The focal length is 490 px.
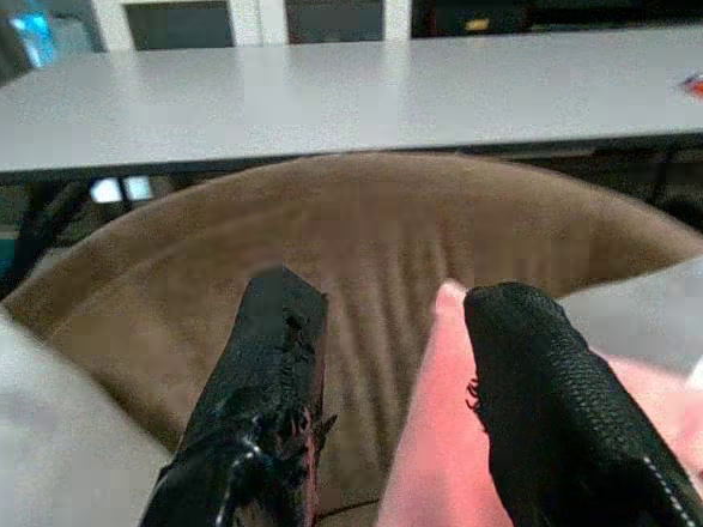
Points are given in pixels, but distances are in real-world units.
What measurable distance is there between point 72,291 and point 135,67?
27.32 inches

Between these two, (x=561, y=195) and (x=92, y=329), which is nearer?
(x=92, y=329)

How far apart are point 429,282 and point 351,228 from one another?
0.103 meters

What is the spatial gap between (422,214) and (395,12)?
0.767 metres

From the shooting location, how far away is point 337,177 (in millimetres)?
538

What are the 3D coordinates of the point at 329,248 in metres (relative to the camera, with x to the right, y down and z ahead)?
(-0.022, -0.016, 0.507)

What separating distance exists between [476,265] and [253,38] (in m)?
0.844

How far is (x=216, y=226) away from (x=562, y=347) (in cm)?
45.1

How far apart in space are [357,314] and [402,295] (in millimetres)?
54

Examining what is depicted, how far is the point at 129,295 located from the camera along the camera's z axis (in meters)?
0.446

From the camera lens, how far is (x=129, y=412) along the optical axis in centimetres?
42.8

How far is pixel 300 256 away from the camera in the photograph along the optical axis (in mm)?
498

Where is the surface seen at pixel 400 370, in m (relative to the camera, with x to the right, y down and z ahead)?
(0.053, 0.114, 0.522)

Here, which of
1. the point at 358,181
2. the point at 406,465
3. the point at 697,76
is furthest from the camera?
the point at 697,76

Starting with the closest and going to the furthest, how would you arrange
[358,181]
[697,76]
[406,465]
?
[406,465], [358,181], [697,76]

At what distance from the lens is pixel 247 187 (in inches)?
20.46

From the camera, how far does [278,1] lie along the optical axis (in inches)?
41.90

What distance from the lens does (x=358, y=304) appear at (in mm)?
510

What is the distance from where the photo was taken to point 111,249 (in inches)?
18.27

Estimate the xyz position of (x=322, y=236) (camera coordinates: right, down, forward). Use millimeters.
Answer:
(-29, -28, 507)

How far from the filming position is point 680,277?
41.5 cm

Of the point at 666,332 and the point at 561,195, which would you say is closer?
the point at 666,332

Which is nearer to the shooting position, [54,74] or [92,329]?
[92,329]
